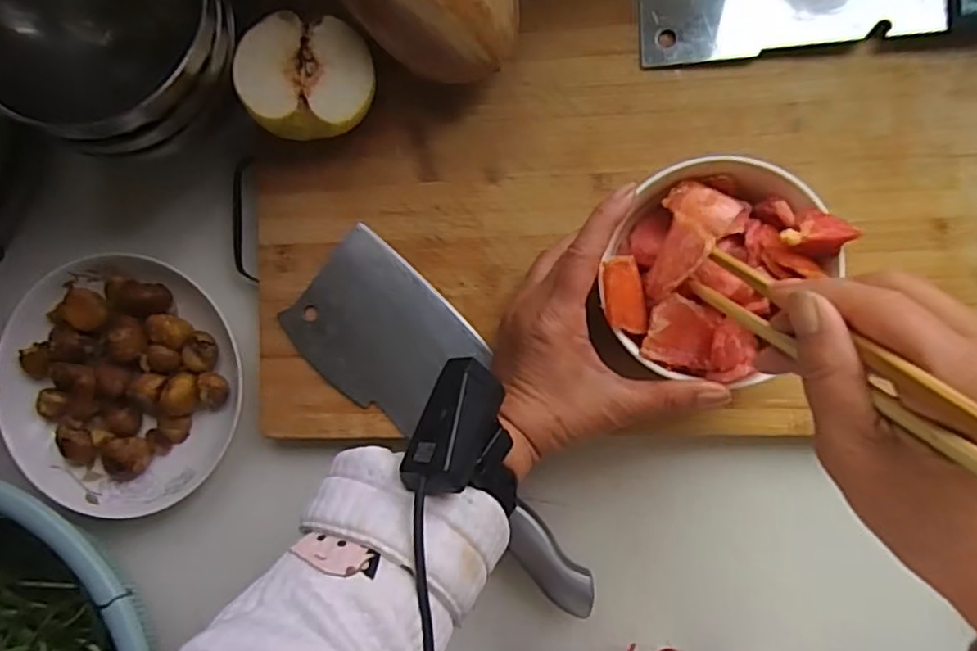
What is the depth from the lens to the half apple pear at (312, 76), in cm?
41.4
